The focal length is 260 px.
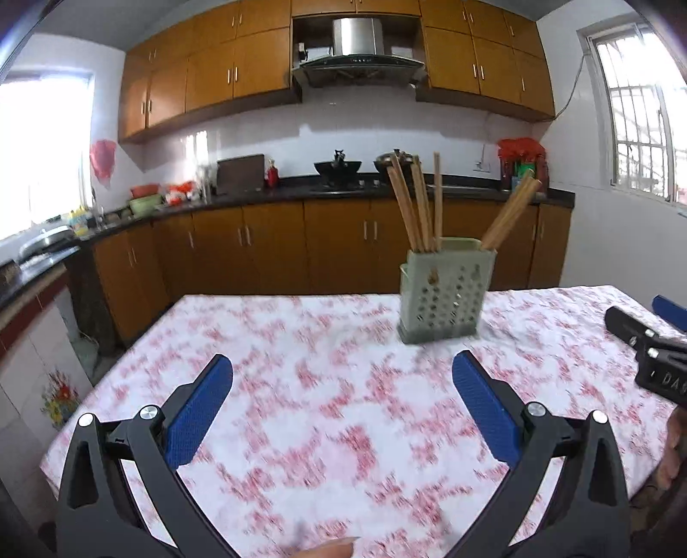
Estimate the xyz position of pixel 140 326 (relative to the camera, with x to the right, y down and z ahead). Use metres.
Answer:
(-1.351, 0.318, 1.374)

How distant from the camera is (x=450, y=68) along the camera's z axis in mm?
1263

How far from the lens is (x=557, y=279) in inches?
62.57

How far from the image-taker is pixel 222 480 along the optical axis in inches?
6.91

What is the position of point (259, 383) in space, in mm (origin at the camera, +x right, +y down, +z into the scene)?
(-105, 134, 307)

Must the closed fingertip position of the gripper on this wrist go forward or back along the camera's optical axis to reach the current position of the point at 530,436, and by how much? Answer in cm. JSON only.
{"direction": "back", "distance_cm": 7.7}

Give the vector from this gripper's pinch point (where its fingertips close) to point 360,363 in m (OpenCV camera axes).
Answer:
(0.025, 0.080, 0.216)

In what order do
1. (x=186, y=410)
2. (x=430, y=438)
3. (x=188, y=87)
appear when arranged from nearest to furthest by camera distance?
(x=186, y=410) → (x=430, y=438) → (x=188, y=87)

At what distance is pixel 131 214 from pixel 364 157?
6.741 ft

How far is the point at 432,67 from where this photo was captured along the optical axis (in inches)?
50.16

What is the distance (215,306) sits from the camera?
1.651ft

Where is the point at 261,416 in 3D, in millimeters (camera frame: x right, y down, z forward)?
(-91, 154, 258)

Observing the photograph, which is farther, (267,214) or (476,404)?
(267,214)

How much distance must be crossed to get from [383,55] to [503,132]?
124.7cm

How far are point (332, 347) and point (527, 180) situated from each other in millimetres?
366

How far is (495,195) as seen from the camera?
4.660ft

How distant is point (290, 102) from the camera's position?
1.67 m

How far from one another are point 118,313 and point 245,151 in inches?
60.63

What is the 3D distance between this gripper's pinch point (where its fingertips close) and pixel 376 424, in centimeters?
17.2

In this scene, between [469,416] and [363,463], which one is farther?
[469,416]

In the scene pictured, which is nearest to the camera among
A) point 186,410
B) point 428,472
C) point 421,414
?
point 186,410

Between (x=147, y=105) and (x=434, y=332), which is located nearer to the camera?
(x=434, y=332)

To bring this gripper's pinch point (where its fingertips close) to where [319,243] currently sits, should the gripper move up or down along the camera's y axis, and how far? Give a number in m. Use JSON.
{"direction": "up", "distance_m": 0.243}

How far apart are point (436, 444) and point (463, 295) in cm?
21.4

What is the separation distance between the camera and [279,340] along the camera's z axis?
399mm

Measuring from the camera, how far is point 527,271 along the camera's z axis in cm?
157.3

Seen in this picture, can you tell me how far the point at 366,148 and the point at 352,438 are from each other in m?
1.99
